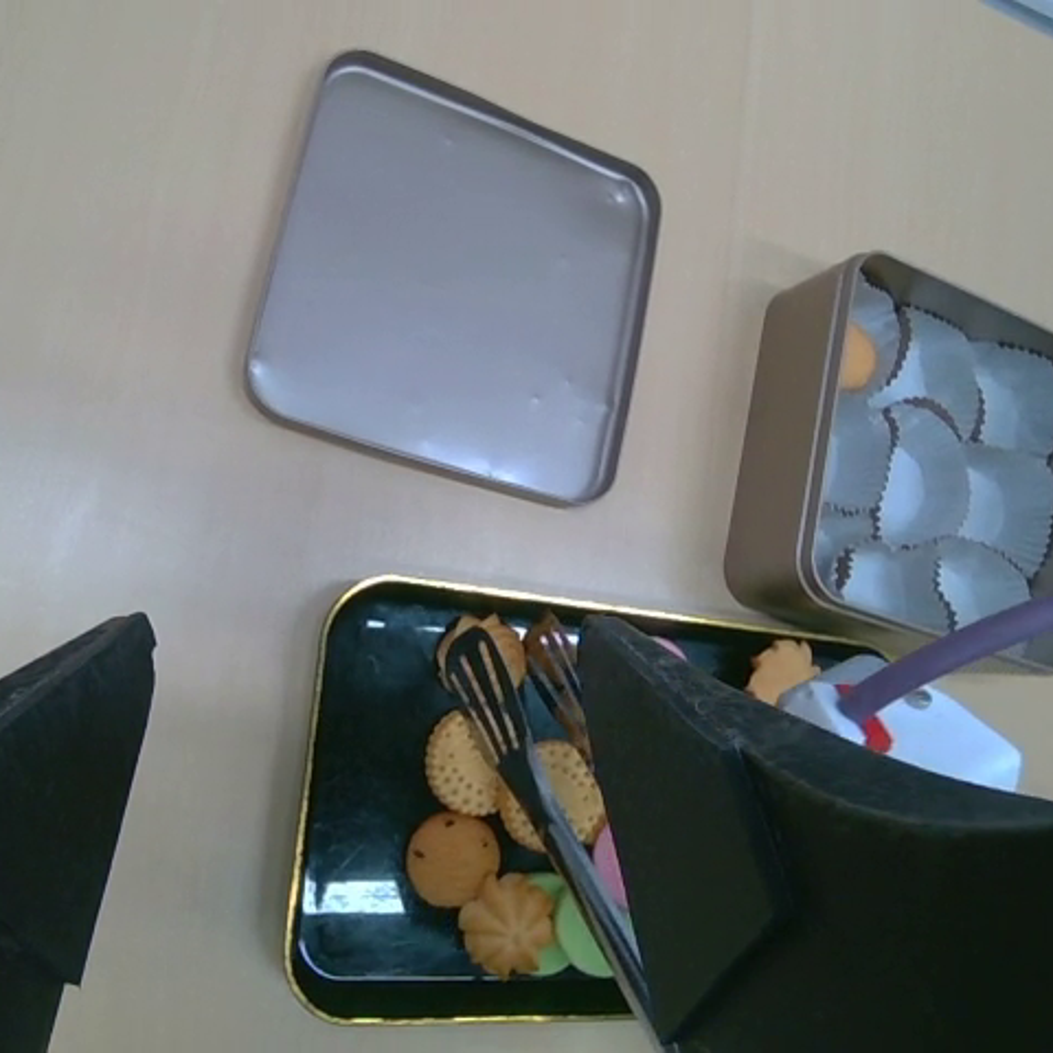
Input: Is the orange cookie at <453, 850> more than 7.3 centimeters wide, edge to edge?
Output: No
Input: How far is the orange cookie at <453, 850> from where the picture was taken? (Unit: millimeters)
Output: 376 millimeters or so.
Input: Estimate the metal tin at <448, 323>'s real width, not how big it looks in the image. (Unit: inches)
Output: I'd put it at 7.4 inches.
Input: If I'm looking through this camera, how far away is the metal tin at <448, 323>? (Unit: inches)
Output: The depth is 16.3 inches.
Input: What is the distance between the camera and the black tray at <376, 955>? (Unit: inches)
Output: Its depth is about 14.5 inches.
